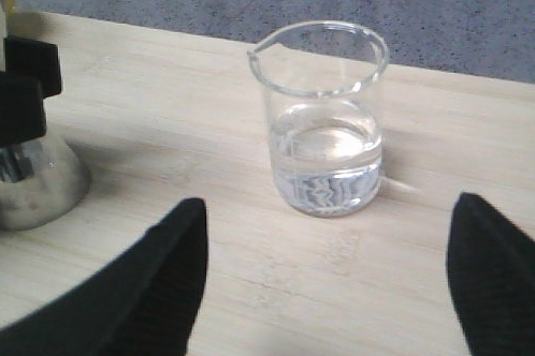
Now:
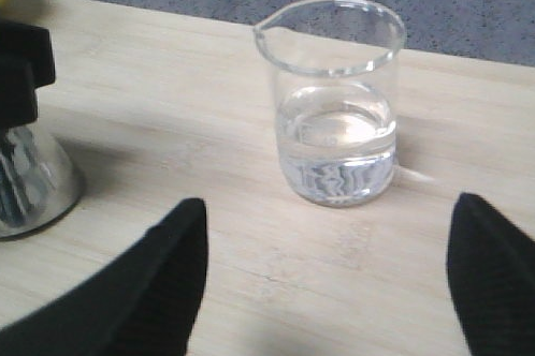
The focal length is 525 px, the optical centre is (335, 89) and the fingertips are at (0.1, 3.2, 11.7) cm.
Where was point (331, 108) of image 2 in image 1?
[321, 124]
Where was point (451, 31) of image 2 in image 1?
[437, 45]
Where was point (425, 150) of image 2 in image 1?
[410, 162]
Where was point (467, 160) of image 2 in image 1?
[449, 171]
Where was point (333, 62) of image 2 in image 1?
[323, 79]
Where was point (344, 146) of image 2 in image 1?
[333, 160]
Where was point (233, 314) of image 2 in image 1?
[231, 319]
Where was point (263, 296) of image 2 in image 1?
[259, 302]
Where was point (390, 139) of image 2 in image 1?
[376, 152]
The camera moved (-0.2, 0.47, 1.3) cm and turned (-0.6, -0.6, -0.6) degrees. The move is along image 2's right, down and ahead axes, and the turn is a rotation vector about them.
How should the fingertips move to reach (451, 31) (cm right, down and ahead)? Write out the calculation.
Same point in image 1: (437, 45)
Lens distortion: small
Without the rotation = (437, 45) rotated by (0.6, 0.6, 0.6) degrees = (443, 40)
Disparity in y = 40 - 31 = 9 px, too small to triangulate
Depth by eye ≈ 32.6 cm
Right of the camera = (x - centre x) * depth / focal length = (451 - 335) * 32.6 / 525 = 7.2 cm
Down from the camera = (y - centre y) * depth / focal length = (31 - 89) * 32.6 / 525 = -3.6 cm
Offset = (right, down, depth) - fingertips = (7.2, -3.6, 32.6) - (0.1, 3.2, 11.7) = (7.1, -6.8, 20.9) cm
Between the fingers? no
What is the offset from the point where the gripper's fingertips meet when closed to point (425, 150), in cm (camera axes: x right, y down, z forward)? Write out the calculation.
Same point in image 1: (410, 162)
Lens distortion: small
Without the rotation = (410, 162) rotated by (0.6, 0.6, 0.6) degrees = (415, 157)
Disparity in x = 415 - 425 = -10 px
Pixels from centre = 415 - 335 = 80 px
Depth = (focal length * move right - pixels from centre * move ahead) / disparity = (525 * (-0.2) - 80 * 1.3) / (-10) = (-105 - 104) / (-10) = -209 / (-10) = 20.9 cm
Right of the camera = (x - centre x) * depth / focal length = (425 - 335) * 20.9 / 525 = 3.6 cm
Down from the camera = (y - centre y) * depth / focal length = (150 - 89) * 20.9 / 525 = 2.4 cm
Offset = (right, down, depth) - fingertips = (3.6, 2.4, 20.9) - (0.1, 3.2, 11.7) = (3.5, -0.8, 9.2) cm
Between the fingers? no
